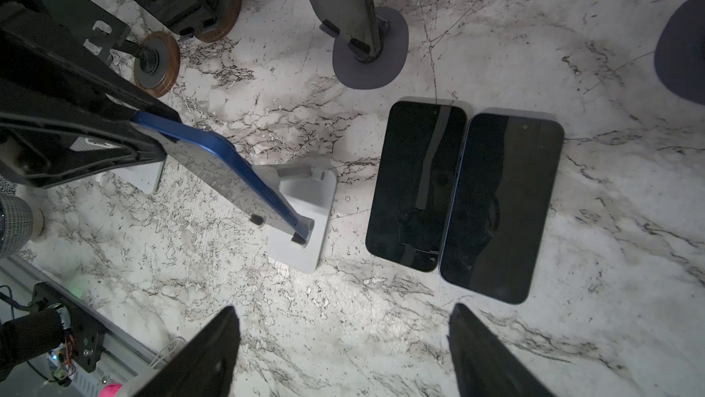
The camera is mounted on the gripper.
Q: To separate the black phone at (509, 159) from the gripper, is it good advice to move the black phone toward the camera image's left?
A: no
Q: Which gripper side, left or right, should face the black phone for a sideways push, as the camera sees it?
A: right
